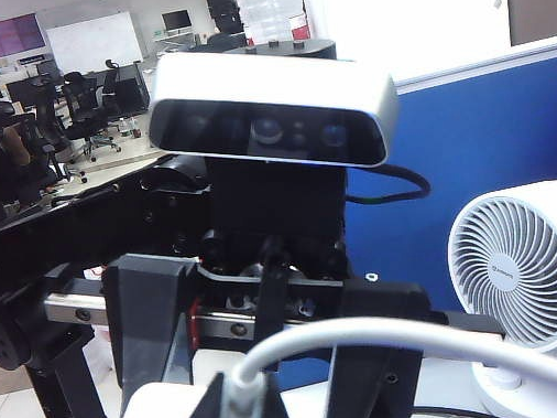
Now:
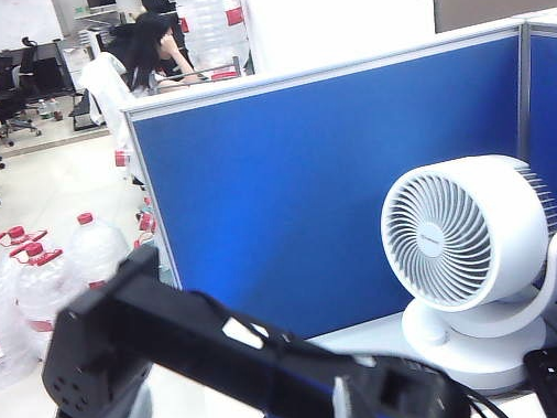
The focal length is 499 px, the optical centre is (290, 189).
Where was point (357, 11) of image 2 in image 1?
[427, 25]
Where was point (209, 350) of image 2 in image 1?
moved
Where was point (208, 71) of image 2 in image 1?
hidden
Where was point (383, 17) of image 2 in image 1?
[455, 30]
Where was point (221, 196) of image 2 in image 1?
hidden
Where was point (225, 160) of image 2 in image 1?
hidden
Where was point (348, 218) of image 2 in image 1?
[411, 245]
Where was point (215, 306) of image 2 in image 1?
moved
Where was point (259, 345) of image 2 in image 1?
moved
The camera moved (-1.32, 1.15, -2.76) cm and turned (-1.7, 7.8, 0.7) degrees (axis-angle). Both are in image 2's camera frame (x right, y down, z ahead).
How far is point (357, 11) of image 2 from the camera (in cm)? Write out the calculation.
Same point in image 1: (427, 25)
Lens distortion: small
Corrected for the turn = (427, 25) rotated by (1.7, -7.8, -0.7) degrees = (355, 12)
Disparity in x = 355 - 357 = -2 px, too small to triangulate
Estimated depth ≈ 200.9 cm
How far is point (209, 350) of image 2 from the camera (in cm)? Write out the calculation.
Same point in image 1: it moved, so can't triangulate
Estimated depth ≈ 31.8 cm
